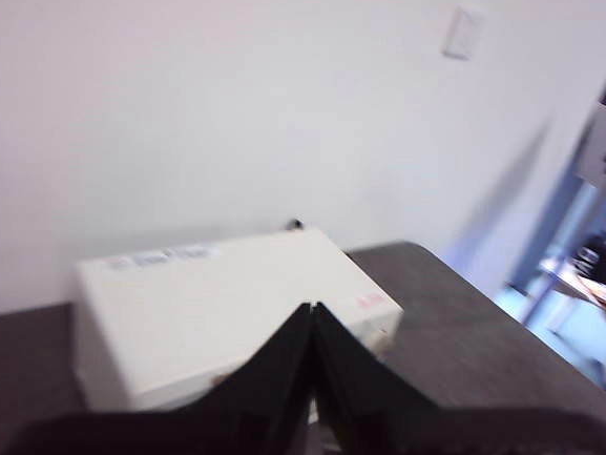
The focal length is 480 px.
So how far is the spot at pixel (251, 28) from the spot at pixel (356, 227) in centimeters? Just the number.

54.1

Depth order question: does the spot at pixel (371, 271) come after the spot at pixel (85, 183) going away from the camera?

yes

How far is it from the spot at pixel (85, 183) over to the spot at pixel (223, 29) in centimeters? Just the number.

29.2

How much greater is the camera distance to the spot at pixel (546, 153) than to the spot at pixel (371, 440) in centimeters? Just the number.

136.8

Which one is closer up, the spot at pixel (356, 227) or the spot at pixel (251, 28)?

spot at pixel (251, 28)

